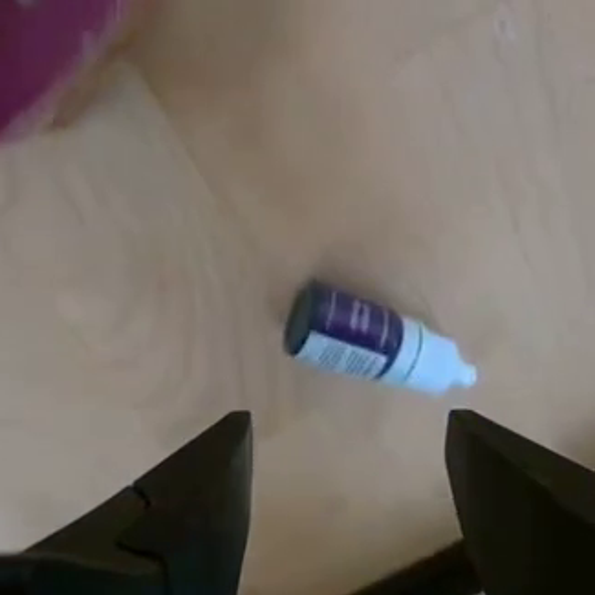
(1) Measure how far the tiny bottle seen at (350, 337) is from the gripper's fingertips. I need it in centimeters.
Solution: Estimated at 3.7 cm.
